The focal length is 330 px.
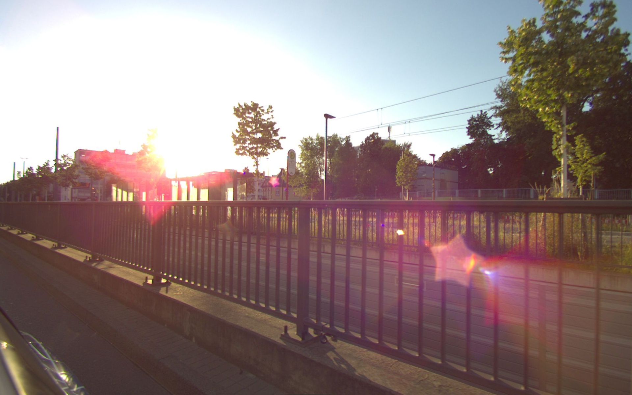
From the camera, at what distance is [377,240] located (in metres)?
8.90

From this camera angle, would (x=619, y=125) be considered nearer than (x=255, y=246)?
No

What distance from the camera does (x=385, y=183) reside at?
65354 millimetres

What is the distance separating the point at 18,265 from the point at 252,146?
315 inches

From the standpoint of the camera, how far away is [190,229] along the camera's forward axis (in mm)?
13704

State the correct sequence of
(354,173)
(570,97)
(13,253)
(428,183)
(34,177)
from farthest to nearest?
(354,173) > (428,183) > (34,177) > (13,253) > (570,97)

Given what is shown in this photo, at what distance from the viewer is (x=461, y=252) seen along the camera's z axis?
23.4 ft

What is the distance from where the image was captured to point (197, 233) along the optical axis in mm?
13352

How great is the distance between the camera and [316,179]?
3085 cm

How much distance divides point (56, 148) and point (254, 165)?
36246mm

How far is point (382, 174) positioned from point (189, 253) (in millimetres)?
55817

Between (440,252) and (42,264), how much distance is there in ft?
28.5

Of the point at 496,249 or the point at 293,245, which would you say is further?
the point at 293,245

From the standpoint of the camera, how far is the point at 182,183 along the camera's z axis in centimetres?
2094

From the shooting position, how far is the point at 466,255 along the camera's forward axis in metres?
7.04

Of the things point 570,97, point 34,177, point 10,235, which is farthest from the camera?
point 34,177

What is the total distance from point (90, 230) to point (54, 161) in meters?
35.1

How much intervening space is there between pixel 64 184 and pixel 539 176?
52046 mm

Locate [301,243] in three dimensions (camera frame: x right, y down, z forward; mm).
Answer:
(-284, 1318, 9424)

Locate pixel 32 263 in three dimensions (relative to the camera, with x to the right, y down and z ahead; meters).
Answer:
(-6.06, 1.42, 7.15)

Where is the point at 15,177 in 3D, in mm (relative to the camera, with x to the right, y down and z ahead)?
(-47625, -2982, 52900)

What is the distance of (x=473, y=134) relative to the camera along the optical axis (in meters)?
68.9
